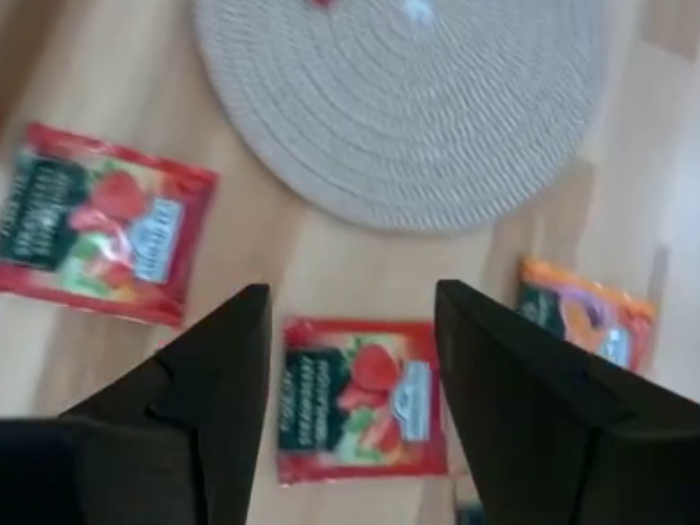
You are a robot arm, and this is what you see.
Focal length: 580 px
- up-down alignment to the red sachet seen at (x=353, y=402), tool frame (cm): down by 10.3
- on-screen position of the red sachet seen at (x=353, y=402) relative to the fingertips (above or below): below
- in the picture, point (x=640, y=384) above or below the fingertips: below
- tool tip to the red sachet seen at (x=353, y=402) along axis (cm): 10.4
